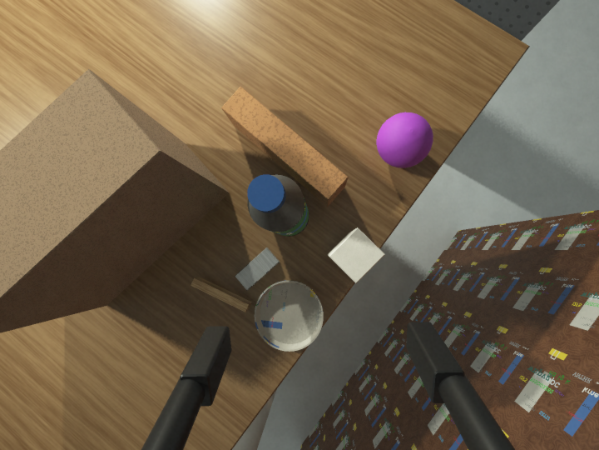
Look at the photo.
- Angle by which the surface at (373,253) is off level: 0°
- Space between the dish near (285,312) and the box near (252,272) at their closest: 1.6 cm
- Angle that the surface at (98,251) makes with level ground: 90°
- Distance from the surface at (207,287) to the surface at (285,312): 10.8 cm
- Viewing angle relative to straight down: 6°
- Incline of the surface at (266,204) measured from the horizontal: 0°
